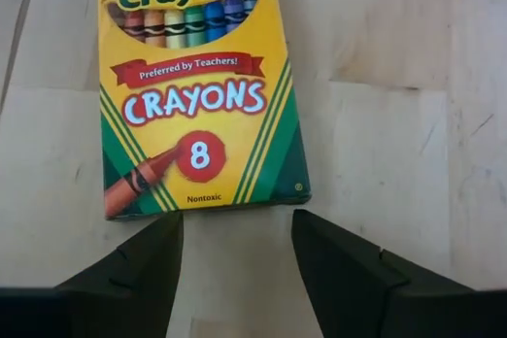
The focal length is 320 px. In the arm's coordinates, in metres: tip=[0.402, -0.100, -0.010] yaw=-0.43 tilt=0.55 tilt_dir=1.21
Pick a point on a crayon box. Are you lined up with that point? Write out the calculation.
Crayon box: pixel (202, 142)
Going straight down, the gripper lands at: (239, 221)
Error right in the image ≈ -0.012 m
Error up in the image ≈ 0.025 m
Image right, in the arm's axes = (cos(yaw), sin(yaw)) = (cos(-0.43), sin(-0.43)) = (0.909, -0.417)
Image up, in the arm's axes = (-sin(yaw), cos(yaw)) = (0.417, 0.909)
Move = error right × image right + error up × image up = -0.012 × (0.909, -0.417) + 0.025 × (0.417, 0.909) = (0.000, 0.028) m
Goal = tip + move = (0.402, -0.100) + (0.000, 0.028) = (0.402, -0.072) m
Distance to move = √(0.000² + 0.028²) = 0.028 m
Lined up (within 0.02 m)? 0.028 ≥ 0.02, so no
